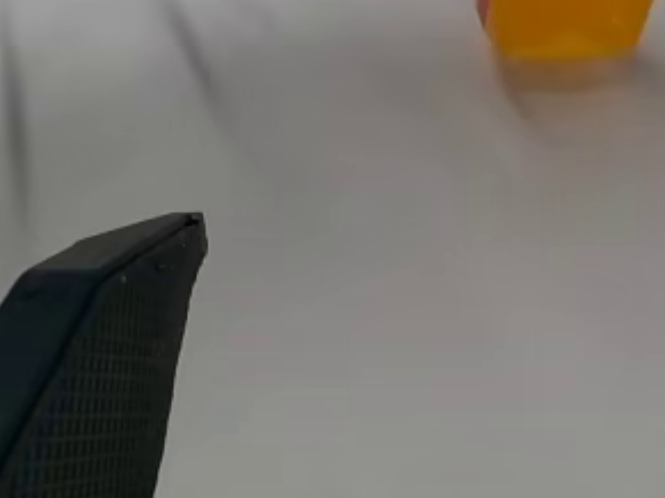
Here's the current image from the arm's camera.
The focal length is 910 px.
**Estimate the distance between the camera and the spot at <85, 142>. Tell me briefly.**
Roughly 11.5 inches from the viewpoint.

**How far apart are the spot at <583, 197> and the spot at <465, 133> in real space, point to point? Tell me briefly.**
Just about 1.8 inches.

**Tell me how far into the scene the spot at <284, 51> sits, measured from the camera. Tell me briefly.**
It's roughly 12.8 inches from the lens.

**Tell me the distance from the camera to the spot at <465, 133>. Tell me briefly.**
Roughly 11.7 inches from the viewpoint.

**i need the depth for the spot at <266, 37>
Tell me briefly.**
13.0 inches, roughly.

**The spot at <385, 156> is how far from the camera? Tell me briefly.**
It's about 11.4 inches away.

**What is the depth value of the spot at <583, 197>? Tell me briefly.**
Roughly 10.9 inches.

